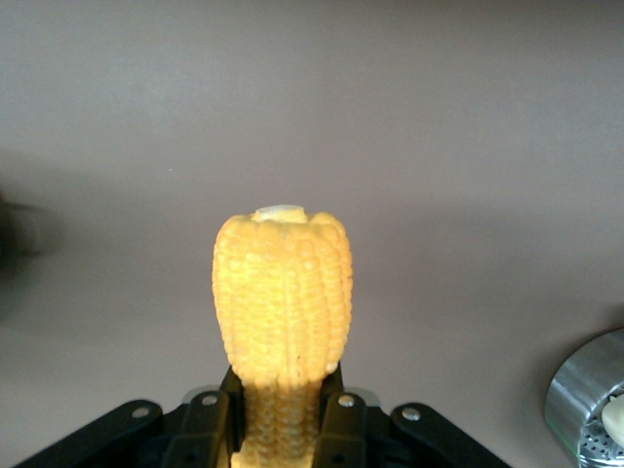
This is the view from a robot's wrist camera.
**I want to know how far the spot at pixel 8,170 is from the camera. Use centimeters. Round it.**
Around 49 cm

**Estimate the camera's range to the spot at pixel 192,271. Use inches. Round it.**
Around 20 in

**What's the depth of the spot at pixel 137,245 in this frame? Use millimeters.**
Around 507 mm

